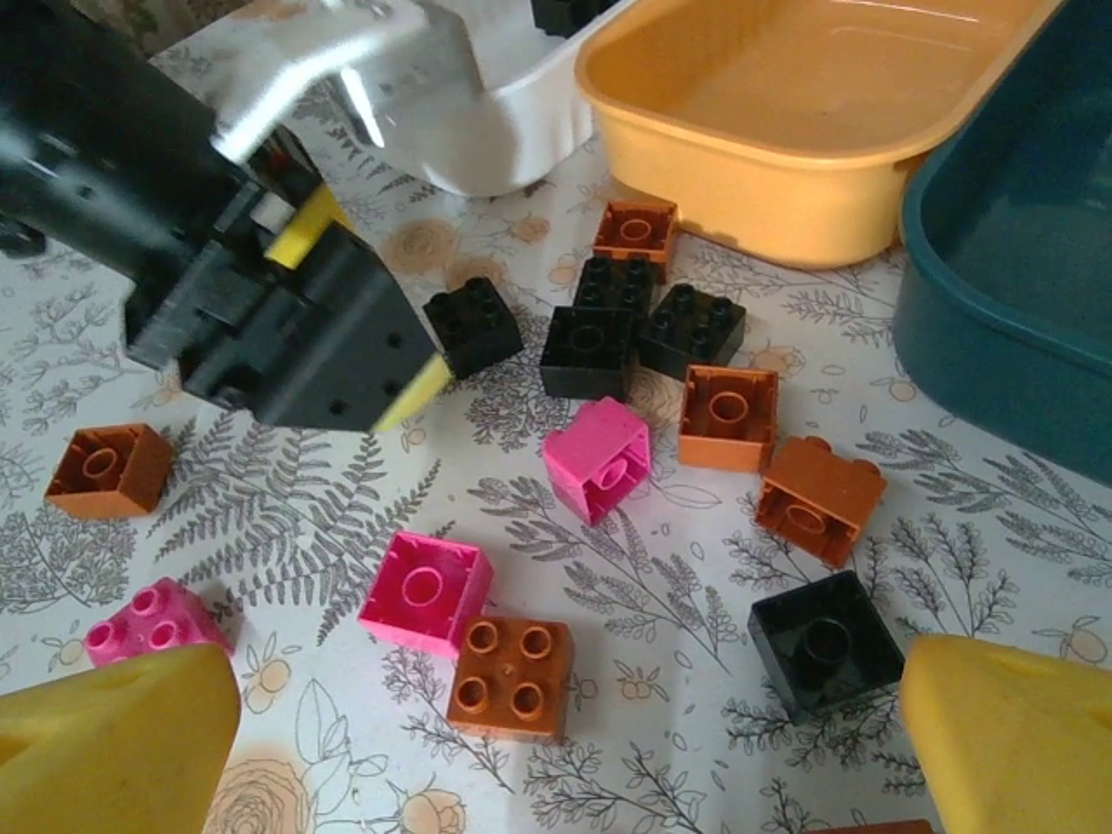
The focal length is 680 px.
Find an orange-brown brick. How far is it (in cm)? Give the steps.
Pixel: (515, 661)
Endpoints: (504, 738), (517, 619)
Apparent size = sqrt((517 - 504)^2 + (738 - 619)^2) = 120 px
Real size: about 3.3 cm
Distance = focal length * real size / apparent size = 680 * 3.3 / 120 = 18.7 cm
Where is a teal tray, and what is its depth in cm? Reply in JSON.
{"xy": [1001, 329], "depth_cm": 18.9}
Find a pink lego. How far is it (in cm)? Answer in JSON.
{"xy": [596, 459], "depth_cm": 21.9}
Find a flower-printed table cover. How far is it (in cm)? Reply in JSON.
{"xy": [986, 546], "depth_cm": 21.6}
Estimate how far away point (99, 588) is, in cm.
25.4
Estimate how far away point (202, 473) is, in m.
0.279
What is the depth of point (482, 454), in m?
0.265
